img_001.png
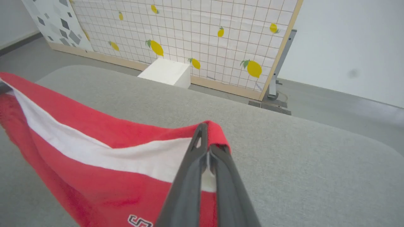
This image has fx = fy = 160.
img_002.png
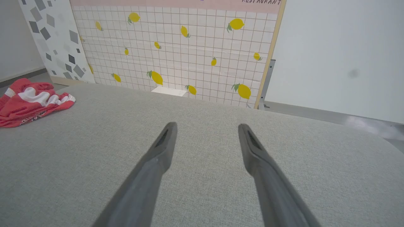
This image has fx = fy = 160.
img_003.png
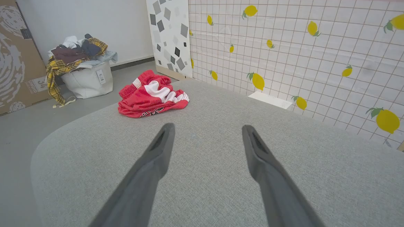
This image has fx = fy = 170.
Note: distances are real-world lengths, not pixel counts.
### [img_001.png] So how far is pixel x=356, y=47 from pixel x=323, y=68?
16.9 cm

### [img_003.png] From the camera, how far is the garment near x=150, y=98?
40.6 cm

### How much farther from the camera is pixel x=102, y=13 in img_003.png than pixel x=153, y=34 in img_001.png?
65.2 cm

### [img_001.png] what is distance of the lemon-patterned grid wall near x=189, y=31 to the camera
81.0 cm

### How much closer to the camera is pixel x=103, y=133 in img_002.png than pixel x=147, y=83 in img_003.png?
9.6 cm

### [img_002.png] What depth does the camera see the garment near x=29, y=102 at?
35.6 cm

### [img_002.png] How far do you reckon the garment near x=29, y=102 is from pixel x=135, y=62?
76.7 cm

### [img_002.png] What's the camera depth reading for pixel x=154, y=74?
106.5 cm

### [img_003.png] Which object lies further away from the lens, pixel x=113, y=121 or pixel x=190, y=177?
pixel x=113, y=121

